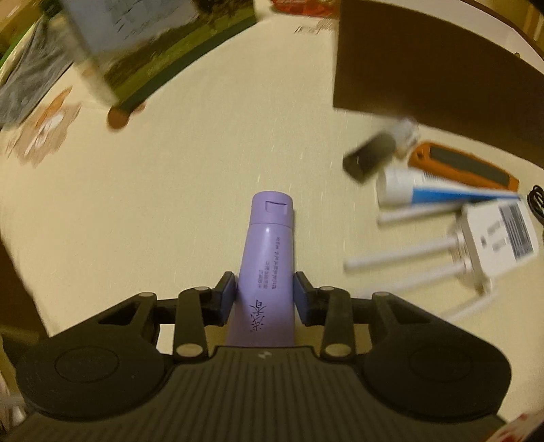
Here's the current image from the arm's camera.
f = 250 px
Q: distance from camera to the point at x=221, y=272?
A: Maybe 17.8 cm.
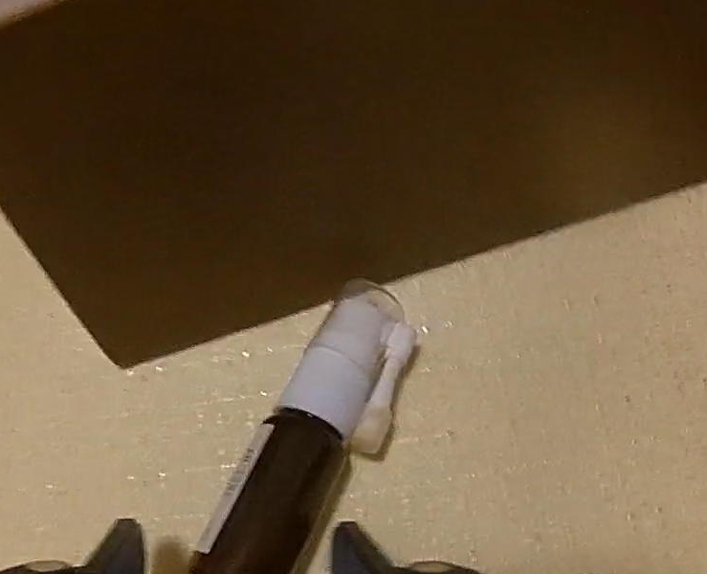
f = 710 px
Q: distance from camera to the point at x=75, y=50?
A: Maybe 12.0 cm.
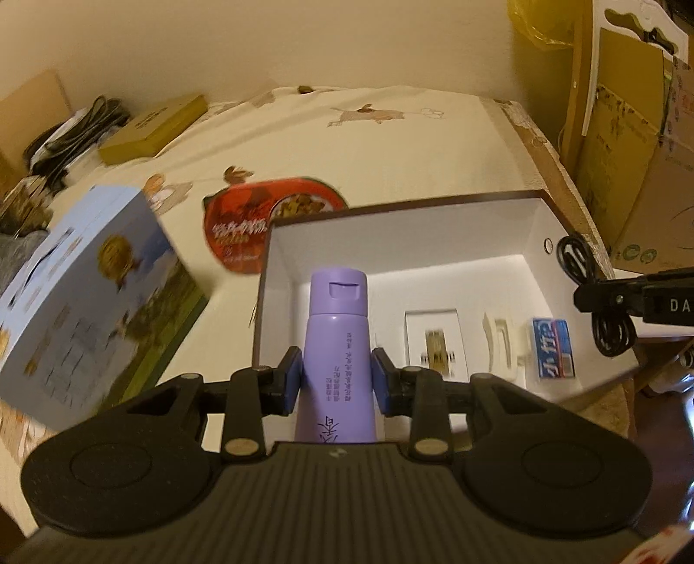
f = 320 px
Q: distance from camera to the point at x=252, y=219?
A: Maybe 42.4 cm.
